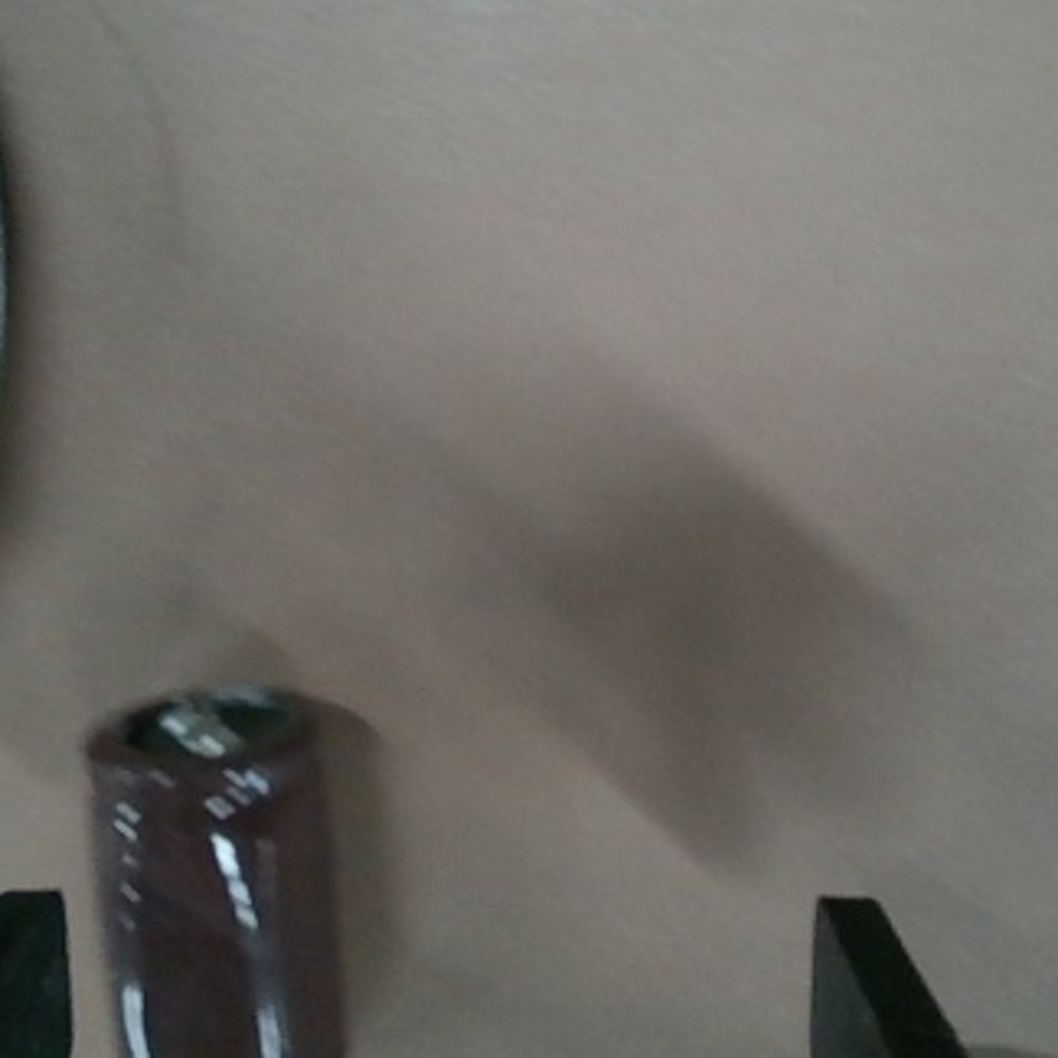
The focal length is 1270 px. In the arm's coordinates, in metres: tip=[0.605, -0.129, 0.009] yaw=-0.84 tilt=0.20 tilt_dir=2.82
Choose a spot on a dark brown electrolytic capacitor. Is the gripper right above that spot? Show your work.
Dark brown electrolytic capacitor: pixel (226, 948)
Going straight down, the gripper lands at: (461, 917)
Gap right in the image ~ -0.024 m
Gap up in the image ~ 0.008 m (measured in the arm's xy plane; from this camera angle, the point appears below the landing spot)
Image right, in the arm's axes = (cos(yaw), sin(yaw)) = (cos(-0.84), sin(-0.84)) = (0.667, -0.745)
Image up, in the arm's axes = (-sin(yaw), cos(yaw)) = (0.745, 0.667)
Move = gap right * image right + gap up * image up = -0.024 * (0.667, -0.745) + 0.008 * (0.745, 0.667) = (-0.010, 0.023) m
Goal = tip + move = (0.605, -0.129) + (-0.010, 0.023) = (0.595, -0.106) m
Distance to move = sqrt((-0.010)**2 + 0.023**2) = 0.025 m
Lined up (within 0.02 m)? 0.025 >= 0.02, so no
